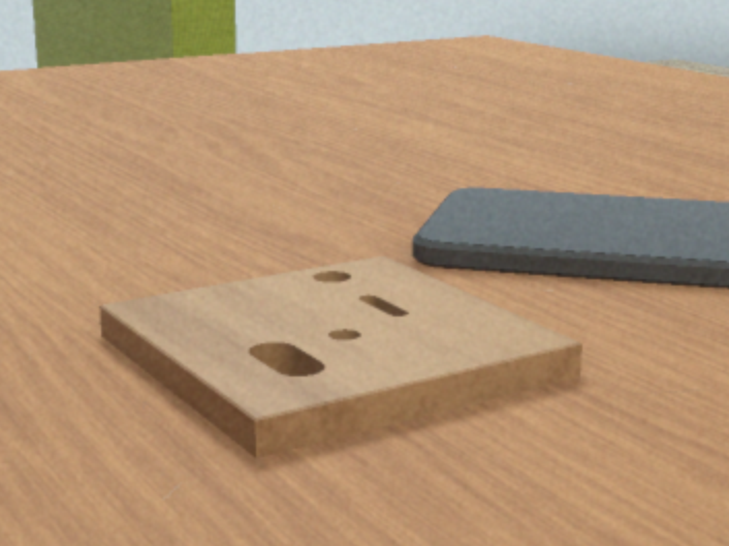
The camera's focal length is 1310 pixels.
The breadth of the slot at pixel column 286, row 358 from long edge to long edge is 1.2 centimeters.
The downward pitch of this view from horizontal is 17°.
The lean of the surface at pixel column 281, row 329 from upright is 90°.
